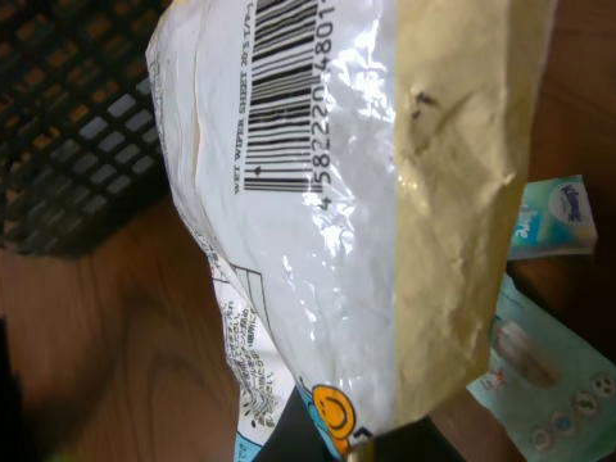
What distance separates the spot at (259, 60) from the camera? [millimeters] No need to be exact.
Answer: approximately 79 mm
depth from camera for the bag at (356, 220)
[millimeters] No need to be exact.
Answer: approximately 66 mm
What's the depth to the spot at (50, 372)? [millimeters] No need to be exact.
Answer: approximately 461 mm
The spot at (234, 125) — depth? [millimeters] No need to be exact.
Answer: approximately 85 mm
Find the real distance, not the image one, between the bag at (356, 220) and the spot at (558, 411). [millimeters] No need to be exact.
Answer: approximately 213 mm
